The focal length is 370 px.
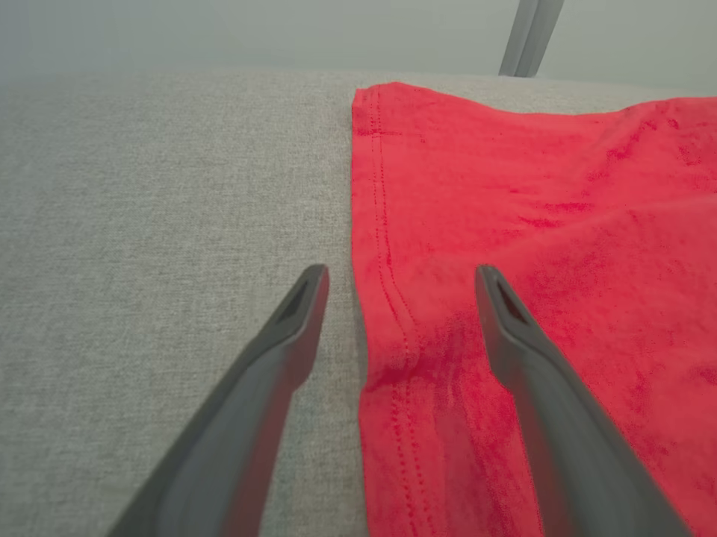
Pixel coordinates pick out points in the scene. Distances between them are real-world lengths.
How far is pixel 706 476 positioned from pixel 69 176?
0.306 m

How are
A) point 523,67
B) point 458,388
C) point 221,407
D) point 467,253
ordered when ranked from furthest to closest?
point 523,67, point 467,253, point 458,388, point 221,407

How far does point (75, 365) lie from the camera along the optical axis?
138mm

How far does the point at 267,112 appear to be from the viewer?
241mm

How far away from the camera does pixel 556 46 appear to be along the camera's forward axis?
1.841 feet

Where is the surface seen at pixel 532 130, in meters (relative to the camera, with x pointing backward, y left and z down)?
(-0.220, -0.111, -0.088)

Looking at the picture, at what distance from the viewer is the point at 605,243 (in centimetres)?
14.8

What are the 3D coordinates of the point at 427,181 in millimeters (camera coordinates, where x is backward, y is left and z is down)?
(-192, -37, -47)

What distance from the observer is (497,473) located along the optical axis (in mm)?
112

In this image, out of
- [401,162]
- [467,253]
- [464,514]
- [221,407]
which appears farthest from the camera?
[401,162]

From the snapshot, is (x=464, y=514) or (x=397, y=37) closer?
(x=464, y=514)

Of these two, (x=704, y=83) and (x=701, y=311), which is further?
(x=704, y=83)

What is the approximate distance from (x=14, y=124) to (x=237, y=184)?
173 mm

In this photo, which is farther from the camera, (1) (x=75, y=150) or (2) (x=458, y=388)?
(1) (x=75, y=150)

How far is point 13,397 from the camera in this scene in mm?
131

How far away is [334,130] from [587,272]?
16.4 cm

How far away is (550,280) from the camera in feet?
0.476

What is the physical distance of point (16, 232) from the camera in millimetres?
177

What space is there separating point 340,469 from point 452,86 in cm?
28.8

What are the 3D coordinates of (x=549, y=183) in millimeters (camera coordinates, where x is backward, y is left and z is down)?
(-193, -106, -47)

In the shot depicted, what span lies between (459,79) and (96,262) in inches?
11.55

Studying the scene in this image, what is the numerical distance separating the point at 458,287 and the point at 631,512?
0.099m

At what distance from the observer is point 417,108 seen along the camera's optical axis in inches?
8.77
